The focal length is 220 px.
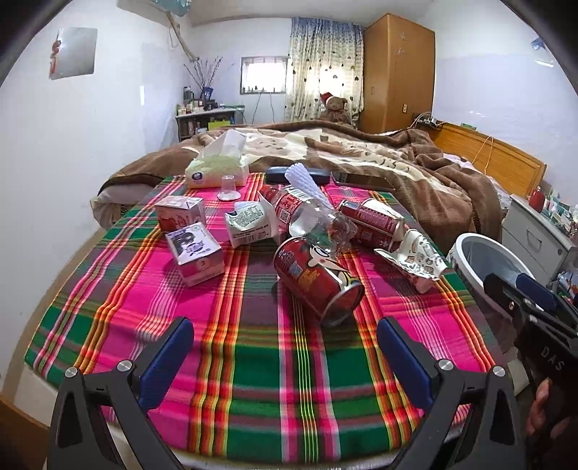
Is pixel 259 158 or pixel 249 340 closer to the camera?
pixel 249 340

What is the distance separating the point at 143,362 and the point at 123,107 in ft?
6.287

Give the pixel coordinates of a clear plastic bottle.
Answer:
(318,223)

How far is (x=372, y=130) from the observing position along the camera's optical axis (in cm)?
197.8

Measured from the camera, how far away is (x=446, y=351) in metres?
0.163

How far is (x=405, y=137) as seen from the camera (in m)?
1.379

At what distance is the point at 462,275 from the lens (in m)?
0.273

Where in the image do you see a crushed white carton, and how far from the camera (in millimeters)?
(415, 258), 248 millimeters

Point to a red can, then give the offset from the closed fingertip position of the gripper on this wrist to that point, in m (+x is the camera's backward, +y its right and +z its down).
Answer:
[318, 278], offset (-0.053, 0.027, -0.014)

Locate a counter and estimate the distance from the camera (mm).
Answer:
[253,380], 152 mm

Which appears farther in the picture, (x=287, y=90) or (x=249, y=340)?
(x=287, y=90)

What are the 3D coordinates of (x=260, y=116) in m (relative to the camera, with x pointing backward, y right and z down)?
(-2.338, -0.320, -1.675)

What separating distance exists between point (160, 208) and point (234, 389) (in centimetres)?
26.0

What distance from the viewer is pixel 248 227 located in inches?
10.23

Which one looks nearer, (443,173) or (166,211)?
(166,211)

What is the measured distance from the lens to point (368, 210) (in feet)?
0.917

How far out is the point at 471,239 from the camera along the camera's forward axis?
0.342 m

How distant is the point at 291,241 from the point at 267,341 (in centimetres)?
9.8

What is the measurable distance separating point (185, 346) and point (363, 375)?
13.9 centimetres

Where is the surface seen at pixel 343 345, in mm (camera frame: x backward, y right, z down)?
(-180, 50, 80)

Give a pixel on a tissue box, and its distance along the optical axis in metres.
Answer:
(216, 168), 0.433 metres

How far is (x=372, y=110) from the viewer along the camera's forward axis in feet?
6.149
